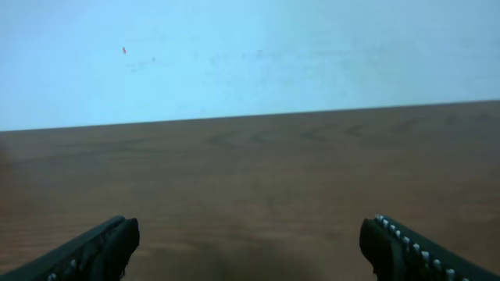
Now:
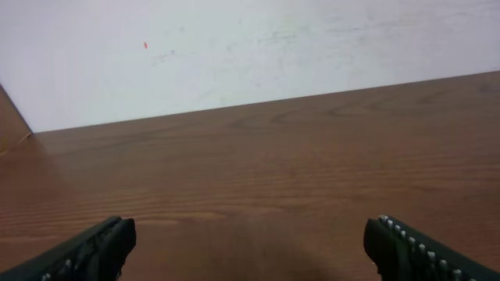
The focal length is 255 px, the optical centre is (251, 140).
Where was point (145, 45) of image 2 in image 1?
[124, 50]
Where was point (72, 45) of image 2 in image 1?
[41, 43]
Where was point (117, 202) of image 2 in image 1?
[86, 225]
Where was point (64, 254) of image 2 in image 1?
on the gripper
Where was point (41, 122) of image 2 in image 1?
[5, 121]
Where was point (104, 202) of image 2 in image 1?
[71, 225]
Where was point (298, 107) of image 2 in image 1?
[279, 125]
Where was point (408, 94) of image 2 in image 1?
[385, 119]
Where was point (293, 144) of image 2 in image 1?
[273, 168]
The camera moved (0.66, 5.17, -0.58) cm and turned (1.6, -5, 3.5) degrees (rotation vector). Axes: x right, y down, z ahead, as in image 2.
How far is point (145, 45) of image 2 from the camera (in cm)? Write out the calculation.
In image 1: (124, 50)
Lens distortion: small
Without the rotation = (124, 50) rotated by (-1.6, 5, -3.5) degrees = (147, 68)
Shift in y = 68 - 45 = 23 px
Pixels from centre = 68 - 140 = -72 px
Depth = (focal length * move down - pixels from centre * move ahead) / shift = (255 * 5.17 - (-72) * (-0.58)) / 23 = (1318.35 - 41.76) / 23 = 1276.59 / 23 = 55.5 cm
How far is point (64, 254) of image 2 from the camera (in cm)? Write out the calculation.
In image 1: it moves with the camera, so can't triangulate
Depth by eye ≈ 6.6 cm
